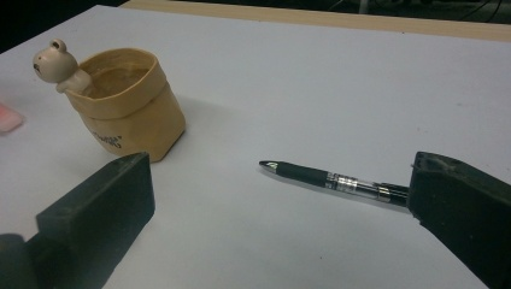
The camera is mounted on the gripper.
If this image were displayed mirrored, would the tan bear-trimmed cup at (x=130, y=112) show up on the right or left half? right
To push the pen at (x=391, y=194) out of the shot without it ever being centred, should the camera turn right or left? left
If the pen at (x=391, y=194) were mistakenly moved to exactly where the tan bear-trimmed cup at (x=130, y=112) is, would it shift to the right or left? left
